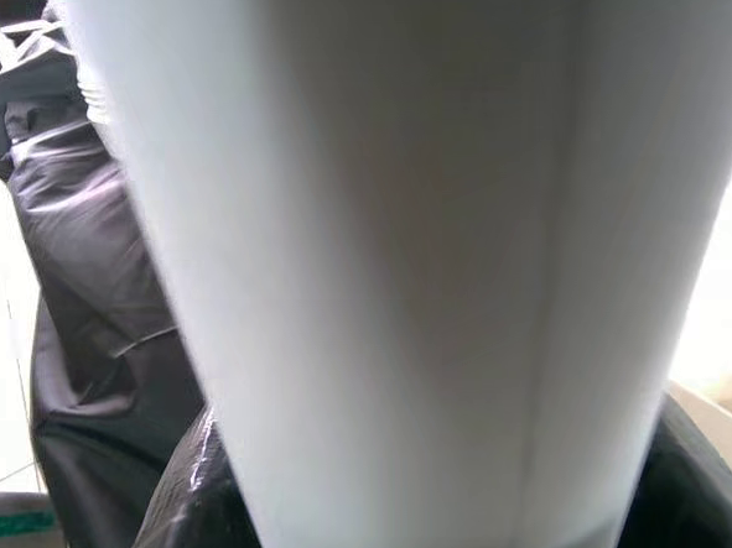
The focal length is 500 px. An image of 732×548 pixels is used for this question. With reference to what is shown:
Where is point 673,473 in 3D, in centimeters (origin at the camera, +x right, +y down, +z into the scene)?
(3.9, 2.5, 6.3)

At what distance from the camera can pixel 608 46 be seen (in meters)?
0.040

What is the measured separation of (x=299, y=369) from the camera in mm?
55

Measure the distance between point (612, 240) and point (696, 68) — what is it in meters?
0.016

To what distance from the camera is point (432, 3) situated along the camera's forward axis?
1.49 inches

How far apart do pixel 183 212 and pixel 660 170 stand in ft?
0.155

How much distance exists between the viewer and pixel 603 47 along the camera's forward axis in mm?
40

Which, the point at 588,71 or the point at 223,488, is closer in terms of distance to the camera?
the point at 588,71

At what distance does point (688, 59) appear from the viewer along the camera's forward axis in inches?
1.67

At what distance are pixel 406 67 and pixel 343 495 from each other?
0.049 metres

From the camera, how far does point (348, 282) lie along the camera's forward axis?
48 millimetres

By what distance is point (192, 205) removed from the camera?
5.2 cm

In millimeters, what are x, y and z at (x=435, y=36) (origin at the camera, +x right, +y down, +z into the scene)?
(5, -19, 39)

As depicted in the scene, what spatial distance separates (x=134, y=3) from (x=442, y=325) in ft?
0.134

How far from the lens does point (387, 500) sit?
0.198ft

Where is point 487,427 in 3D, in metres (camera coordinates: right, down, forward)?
(0.013, 0.017, 0.055)

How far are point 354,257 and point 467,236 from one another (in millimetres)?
11

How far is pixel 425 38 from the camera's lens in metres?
0.039

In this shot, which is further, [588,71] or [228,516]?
[228,516]
